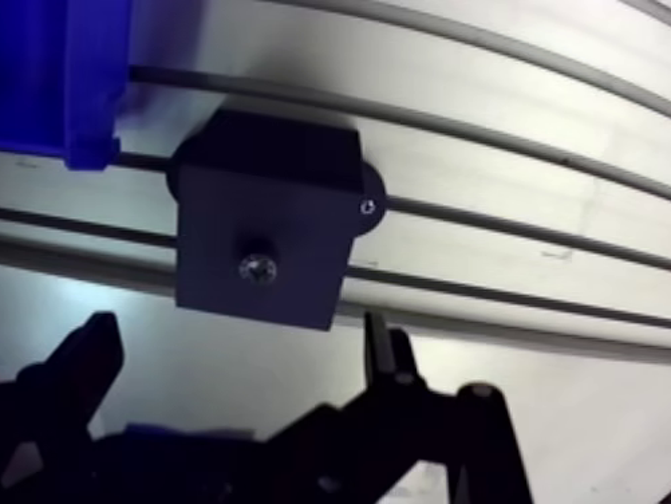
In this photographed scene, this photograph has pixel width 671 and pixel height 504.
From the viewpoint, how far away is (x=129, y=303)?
307 millimetres

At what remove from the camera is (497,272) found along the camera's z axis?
30.9 centimetres

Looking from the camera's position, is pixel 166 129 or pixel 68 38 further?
pixel 166 129

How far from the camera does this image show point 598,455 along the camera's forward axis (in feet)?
1.36

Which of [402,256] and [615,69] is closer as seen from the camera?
[615,69]

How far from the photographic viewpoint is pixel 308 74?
0.24 meters

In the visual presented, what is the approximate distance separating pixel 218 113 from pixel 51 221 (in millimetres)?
140

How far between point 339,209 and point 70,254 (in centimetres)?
19.9

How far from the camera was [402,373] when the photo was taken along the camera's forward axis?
12.4 cm

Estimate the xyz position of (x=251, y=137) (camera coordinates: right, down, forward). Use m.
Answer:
(-0.038, -0.052, 0.226)

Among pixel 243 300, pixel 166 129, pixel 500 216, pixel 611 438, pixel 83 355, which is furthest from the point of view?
pixel 611 438

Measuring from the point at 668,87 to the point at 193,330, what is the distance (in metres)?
0.33

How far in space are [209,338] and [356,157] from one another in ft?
0.54

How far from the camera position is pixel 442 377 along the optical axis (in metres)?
0.34

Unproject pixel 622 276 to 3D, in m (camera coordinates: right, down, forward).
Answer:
(0.195, 0.016, 0.311)

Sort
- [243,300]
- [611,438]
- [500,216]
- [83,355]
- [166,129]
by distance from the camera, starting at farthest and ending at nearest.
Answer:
[611,438]
[500,216]
[166,129]
[243,300]
[83,355]

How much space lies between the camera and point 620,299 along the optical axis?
32.2cm

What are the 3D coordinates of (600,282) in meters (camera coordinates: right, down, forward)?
(0.179, 0.019, 0.313)

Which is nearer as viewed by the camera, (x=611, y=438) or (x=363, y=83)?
(x=363, y=83)

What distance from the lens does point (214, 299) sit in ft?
0.76

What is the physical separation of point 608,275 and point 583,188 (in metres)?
0.07

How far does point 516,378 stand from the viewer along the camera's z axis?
34.6 centimetres

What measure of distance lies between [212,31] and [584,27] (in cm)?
18.7
